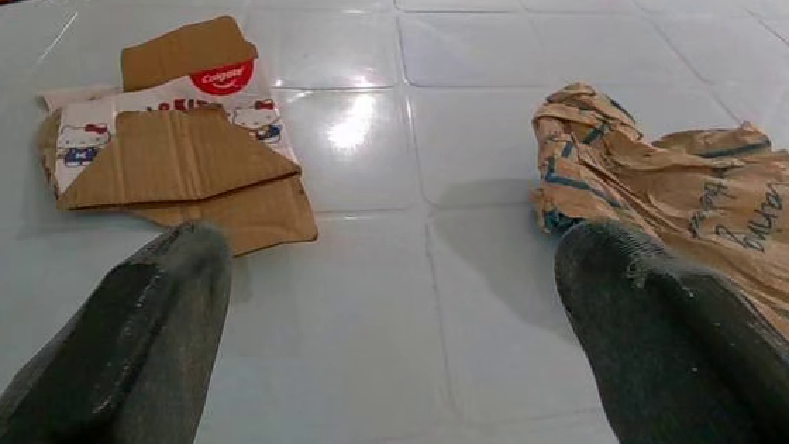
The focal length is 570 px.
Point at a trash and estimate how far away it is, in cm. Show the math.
Position in the image: (189, 145)
Opposite edges: (58, 204), (279, 122)
Size in the image = √((279 − 58)² + (204 − 122)²) = 236 px
Physical size ≈ 10.7 cm
Depth = focal length × physical size ÷ size in the image = 570 × 10.7 ÷ 236 = 25.8 cm
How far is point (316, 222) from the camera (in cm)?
25.3
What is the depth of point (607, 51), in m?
0.418
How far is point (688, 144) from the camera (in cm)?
26.8
